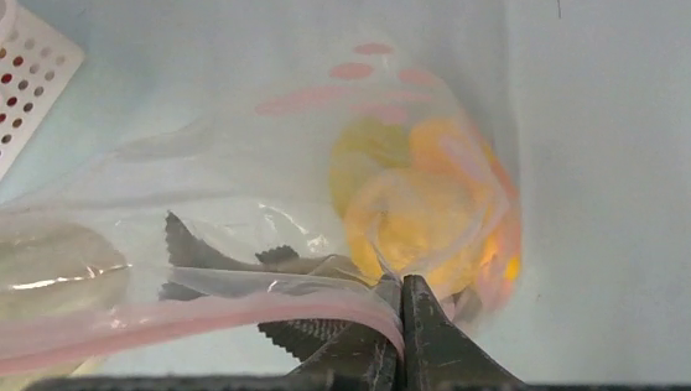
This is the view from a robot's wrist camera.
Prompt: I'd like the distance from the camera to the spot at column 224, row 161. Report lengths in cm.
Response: 41.0 centimeters

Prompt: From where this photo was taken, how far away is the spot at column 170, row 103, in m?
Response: 0.441 meters

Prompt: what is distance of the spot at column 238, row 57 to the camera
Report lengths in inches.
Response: 17.1 inches

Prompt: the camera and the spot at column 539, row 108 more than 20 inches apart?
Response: no

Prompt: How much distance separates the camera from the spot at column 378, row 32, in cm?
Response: 41.1 centimeters

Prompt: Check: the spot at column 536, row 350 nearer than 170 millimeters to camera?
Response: no

